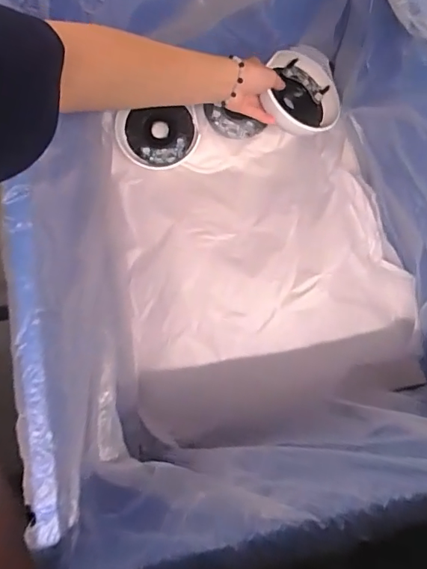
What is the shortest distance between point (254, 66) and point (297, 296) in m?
0.273

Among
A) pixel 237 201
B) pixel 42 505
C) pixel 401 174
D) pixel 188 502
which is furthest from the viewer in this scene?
pixel 237 201

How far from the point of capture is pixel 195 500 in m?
0.427

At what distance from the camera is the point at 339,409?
0.545m

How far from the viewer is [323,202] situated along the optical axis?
605 mm

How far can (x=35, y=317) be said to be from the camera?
0.394 metres

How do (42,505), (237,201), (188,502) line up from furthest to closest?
1. (237,201)
2. (188,502)
3. (42,505)

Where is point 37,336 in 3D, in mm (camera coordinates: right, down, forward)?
(-132, 32, 395)

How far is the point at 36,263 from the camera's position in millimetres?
401

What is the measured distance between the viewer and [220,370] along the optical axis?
2.320 feet

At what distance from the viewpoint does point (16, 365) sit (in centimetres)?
39.8

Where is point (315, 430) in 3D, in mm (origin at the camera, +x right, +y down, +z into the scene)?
(110, 141, 541)

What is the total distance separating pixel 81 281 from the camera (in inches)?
18.47

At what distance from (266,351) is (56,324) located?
0.924 ft

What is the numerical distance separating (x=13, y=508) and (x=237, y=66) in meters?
0.499

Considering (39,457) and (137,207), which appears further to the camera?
(137,207)

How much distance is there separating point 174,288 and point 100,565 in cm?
31.2

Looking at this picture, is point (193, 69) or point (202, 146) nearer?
point (193, 69)

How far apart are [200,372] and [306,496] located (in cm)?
32.0

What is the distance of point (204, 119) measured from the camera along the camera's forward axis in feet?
2.223

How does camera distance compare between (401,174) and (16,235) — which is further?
(401,174)

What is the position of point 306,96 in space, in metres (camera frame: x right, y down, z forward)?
(0.125, -0.256, 0.597)

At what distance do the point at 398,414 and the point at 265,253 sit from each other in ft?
0.769
